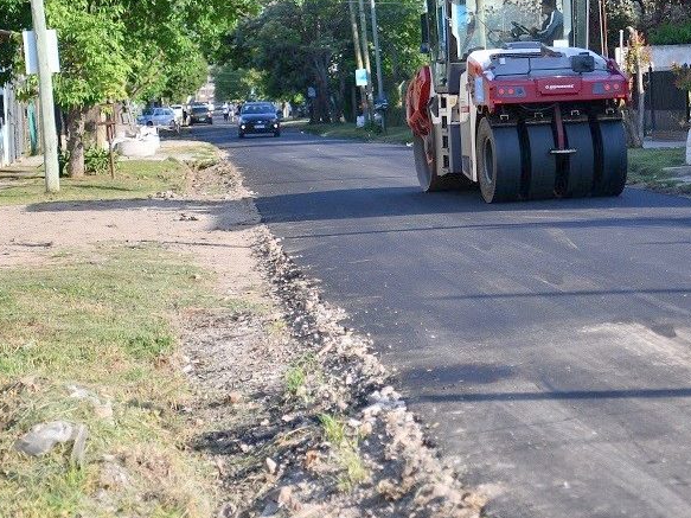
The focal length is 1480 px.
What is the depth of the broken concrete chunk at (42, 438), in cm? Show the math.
Edge pixels: (19, 450), (72, 424)
Physical size: about 27.1 cm
Apparent size = sqrt((72 - 19)^2 + (450 - 424)^2) = 59 px
Depth = focal length * physical size / apparent size = 1480 * 27.1 / 59 = 679.8 cm
